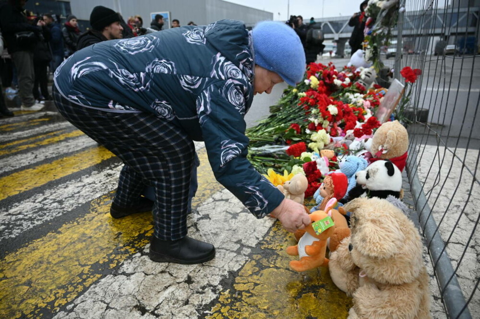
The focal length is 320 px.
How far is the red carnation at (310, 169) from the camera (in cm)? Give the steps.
Endpoints: (302, 168), (316, 163)
Actual size ≈ 11.7 cm
Size in the image = √((316 - 302)² + (168 - 163)²) = 15 px
Distance = focal length · actual size / size in the image = 320 · 11.7 / 15 = 249.6 cm
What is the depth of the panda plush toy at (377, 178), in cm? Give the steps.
Endpoints: (347, 195), (402, 195)
Actual size ≈ 34.0 cm
Size in the image = 402 - 347 = 55 px
Distance = focal length · actual size / size in the image = 320 · 34.0 / 55 = 197.8 cm
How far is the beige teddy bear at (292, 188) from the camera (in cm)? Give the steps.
Endpoints: (300, 173), (300, 204)
Actual size ≈ 22.2 cm
Size in the image = 204 - 173 = 31 px
Distance = focal length · actual size / size in the image = 320 · 22.2 / 31 = 229.2 cm
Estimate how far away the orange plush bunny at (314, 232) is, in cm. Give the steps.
Endpoints: (330, 199), (316, 267)
Actual size ≈ 36.2 cm
Size in the image = √((330 - 316)² + (267 - 199)²) = 69 px
Distance = focal length · actual size / size in the image = 320 · 36.2 / 69 = 167.9 cm
